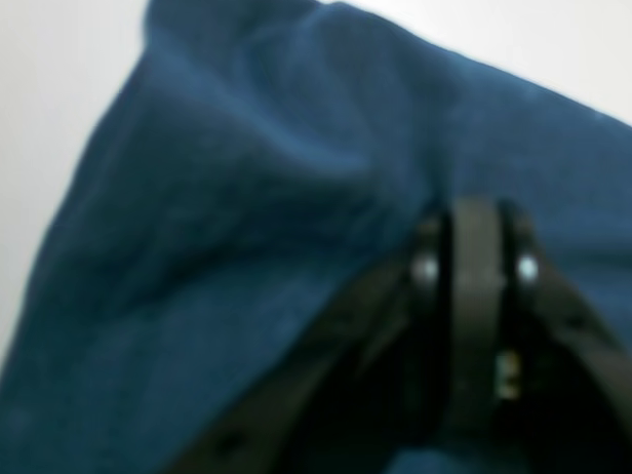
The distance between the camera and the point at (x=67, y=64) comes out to 11.5 cm.
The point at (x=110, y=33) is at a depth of 11.7 cm.
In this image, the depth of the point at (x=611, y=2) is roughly 12.0 cm.
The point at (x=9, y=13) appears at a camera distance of 11.4 cm.
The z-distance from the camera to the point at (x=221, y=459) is 6.4 cm.
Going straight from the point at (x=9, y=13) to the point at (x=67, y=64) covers 1.1 cm.
